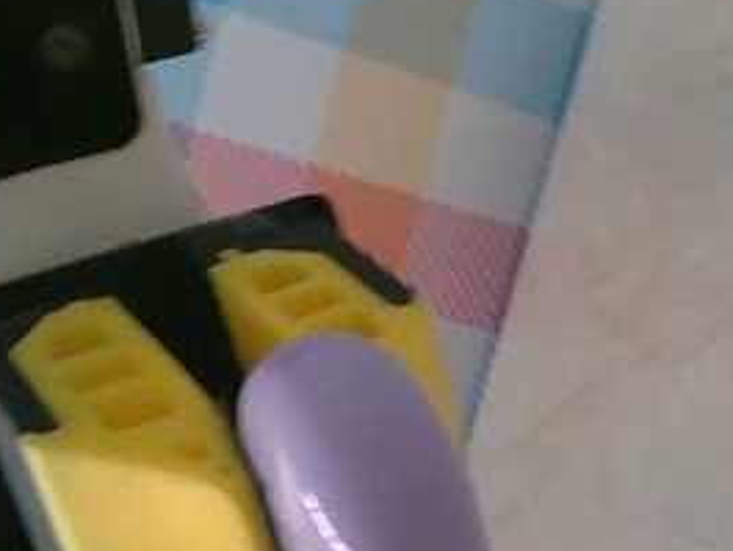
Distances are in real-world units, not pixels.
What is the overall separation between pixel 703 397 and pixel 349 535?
433 mm

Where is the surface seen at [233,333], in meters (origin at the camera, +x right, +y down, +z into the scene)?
(-0.023, 0.011, 0.201)

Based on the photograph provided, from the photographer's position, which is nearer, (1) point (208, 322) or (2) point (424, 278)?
(1) point (208, 322)

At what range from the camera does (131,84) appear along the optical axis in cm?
20.9

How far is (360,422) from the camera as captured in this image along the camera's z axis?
137 millimetres

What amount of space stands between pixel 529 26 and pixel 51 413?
754mm

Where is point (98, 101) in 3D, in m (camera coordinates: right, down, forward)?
(-0.047, -0.030, 0.208)

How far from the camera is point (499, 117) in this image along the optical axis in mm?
870

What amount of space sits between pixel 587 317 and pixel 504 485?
0.14 meters

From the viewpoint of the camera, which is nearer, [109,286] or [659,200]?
[109,286]

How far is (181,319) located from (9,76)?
0.05 meters

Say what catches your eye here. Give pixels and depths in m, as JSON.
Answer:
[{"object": "charging case", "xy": [366, 508], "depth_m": 0.132}]

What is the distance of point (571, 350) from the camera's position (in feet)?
2.29

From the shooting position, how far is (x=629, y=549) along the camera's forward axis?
558mm

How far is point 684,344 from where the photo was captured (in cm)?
56.1

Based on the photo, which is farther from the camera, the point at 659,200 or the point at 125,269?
the point at 659,200

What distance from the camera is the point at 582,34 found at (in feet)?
2.88

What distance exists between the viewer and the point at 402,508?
5.21 inches
